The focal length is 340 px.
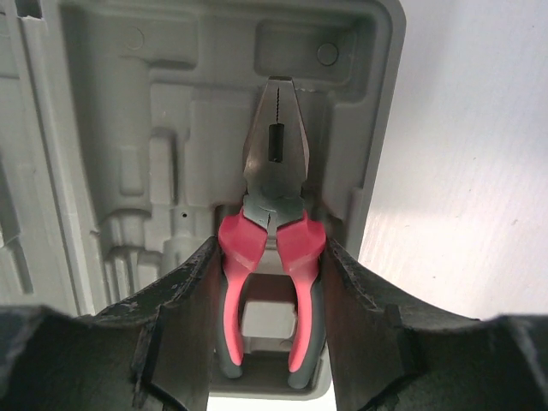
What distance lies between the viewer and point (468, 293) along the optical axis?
19.1 cm

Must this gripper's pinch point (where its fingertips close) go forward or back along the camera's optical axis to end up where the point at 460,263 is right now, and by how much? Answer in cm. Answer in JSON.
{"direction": "forward", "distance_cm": 3.2}

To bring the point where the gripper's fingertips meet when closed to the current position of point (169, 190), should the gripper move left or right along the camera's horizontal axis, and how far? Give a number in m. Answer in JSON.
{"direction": "left", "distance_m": 0.044}

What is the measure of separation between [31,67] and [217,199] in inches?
3.23

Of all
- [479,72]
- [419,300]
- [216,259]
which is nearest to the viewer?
[419,300]

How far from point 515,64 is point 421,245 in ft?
0.302

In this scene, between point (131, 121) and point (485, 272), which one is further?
point (485, 272)

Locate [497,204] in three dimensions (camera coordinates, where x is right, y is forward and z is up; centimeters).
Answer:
(11.1, 16.8, 0.1)

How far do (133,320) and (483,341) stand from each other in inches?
2.26

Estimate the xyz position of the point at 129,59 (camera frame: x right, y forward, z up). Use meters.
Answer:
(-0.057, 0.129, 0.057)

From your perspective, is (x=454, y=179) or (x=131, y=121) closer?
(x=131, y=121)

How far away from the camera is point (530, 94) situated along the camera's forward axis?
5.75 inches

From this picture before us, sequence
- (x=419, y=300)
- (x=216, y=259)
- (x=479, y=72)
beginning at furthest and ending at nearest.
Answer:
1. (x=479, y=72)
2. (x=216, y=259)
3. (x=419, y=300)

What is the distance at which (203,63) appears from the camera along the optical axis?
5.07 inches

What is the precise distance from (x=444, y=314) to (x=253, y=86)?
0.103 metres

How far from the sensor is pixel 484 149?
15.6 cm

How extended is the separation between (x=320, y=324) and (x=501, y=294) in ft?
0.383

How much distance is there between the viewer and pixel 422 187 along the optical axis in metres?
0.163

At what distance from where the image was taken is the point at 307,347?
0.157 metres

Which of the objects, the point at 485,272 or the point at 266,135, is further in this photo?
the point at 485,272

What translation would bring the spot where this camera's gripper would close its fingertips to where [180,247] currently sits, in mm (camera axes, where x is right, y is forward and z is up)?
(-44, 9, -3)

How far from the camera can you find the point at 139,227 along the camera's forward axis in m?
0.153

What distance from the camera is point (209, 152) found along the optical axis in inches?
5.34

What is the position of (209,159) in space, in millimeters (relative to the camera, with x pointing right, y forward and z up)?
(-28, 137, 19)

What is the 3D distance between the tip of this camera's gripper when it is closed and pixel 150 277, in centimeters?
6.2

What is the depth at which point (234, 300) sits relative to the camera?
150 mm
